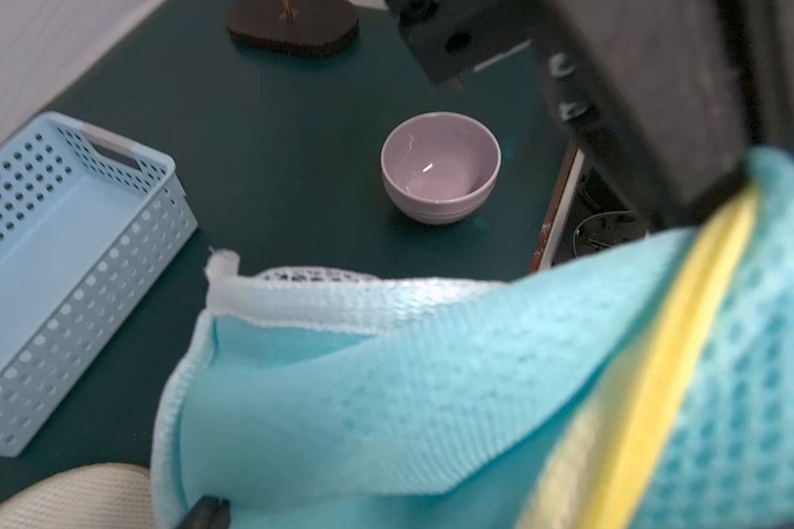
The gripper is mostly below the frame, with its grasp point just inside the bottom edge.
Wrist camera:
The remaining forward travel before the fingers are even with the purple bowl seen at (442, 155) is 39cm.
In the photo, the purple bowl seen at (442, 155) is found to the right of the gripper.
